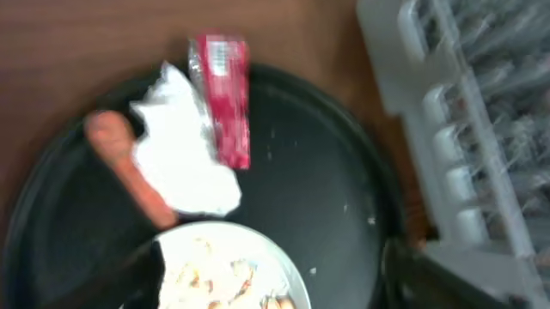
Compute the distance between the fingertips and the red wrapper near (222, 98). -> 21.3cm
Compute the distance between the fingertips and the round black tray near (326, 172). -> 22.5cm
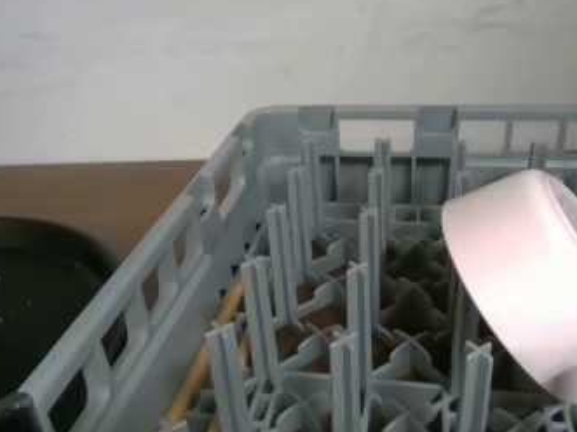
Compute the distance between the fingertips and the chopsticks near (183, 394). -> 22.8cm
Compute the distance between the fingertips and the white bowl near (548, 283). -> 18.2cm
